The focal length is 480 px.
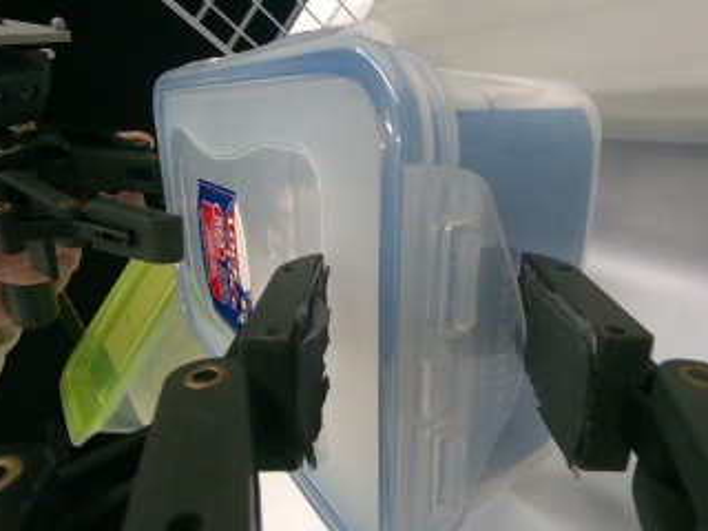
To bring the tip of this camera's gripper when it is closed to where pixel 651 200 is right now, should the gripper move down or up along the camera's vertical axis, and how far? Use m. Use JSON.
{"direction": "up", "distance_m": 0.031}

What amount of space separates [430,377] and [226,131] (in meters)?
0.142

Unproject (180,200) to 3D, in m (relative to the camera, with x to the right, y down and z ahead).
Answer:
(-0.086, -0.033, 0.245)

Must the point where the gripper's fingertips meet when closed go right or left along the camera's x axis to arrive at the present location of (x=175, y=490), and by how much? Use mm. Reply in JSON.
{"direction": "left", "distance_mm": 34}

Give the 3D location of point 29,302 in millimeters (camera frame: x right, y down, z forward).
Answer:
(-178, 20, 274)

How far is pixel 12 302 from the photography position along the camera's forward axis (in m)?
0.274

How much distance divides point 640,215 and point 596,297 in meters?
0.114

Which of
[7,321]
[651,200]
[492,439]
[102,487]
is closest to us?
[102,487]

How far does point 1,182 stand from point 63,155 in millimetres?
41

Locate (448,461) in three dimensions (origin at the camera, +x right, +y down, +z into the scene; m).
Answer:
(0.021, 0.044, 0.107)

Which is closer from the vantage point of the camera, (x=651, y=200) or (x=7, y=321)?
(x=651, y=200)

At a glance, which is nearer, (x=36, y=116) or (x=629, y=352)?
(x=629, y=352)

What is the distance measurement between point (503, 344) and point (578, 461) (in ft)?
0.112

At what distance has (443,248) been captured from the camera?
0.089m

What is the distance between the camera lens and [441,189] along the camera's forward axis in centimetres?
8.7

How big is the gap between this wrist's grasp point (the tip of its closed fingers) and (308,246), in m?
0.051

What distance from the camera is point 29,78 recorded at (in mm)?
244

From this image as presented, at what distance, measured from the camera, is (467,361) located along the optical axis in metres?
0.099

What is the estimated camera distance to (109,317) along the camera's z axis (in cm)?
38.8

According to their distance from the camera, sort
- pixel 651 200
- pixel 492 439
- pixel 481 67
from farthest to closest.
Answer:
pixel 481 67 → pixel 651 200 → pixel 492 439

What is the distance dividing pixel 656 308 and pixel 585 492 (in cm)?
6.4

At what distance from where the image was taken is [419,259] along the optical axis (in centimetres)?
8.8

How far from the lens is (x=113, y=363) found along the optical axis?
1.183 feet

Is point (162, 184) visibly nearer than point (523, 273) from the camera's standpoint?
No

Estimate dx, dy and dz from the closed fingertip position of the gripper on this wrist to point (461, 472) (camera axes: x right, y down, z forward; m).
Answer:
(0.010, 0.042, 0.000)

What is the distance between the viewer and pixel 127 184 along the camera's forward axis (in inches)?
10.53

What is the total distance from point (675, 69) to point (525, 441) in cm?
14.7
